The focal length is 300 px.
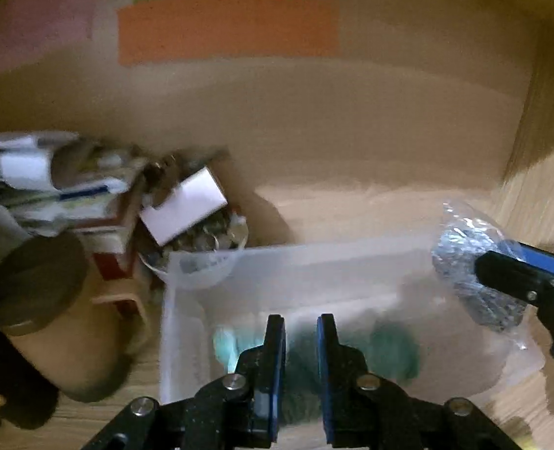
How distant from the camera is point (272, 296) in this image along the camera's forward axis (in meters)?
0.263

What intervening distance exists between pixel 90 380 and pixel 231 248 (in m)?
0.169

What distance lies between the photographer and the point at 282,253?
0.777ft

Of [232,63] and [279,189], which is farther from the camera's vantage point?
[279,189]

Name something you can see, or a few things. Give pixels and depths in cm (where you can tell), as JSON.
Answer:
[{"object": "small box", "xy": [185, 206], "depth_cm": 24.6}, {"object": "clear plastic bin", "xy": [185, 324]}, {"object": "brown lidded mug", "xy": [51, 304], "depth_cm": 13.6}, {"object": "green knitted cloth", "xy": [389, 347]}]

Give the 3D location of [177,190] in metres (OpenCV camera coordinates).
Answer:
(-0.083, -0.029, 0.240)

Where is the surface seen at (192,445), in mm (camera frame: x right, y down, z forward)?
(-20, 48, 52)

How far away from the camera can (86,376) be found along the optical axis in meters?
0.168

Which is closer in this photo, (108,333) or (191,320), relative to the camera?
(108,333)

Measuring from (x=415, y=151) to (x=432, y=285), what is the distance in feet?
0.549

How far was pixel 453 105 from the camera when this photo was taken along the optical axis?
0.311 metres

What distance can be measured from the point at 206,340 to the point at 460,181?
39.5 centimetres

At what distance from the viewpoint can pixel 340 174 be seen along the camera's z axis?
0.345m

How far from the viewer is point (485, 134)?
341 mm

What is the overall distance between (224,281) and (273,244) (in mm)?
140

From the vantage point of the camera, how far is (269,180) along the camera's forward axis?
0.331m

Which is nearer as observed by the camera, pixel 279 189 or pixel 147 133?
pixel 147 133

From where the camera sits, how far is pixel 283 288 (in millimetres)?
260
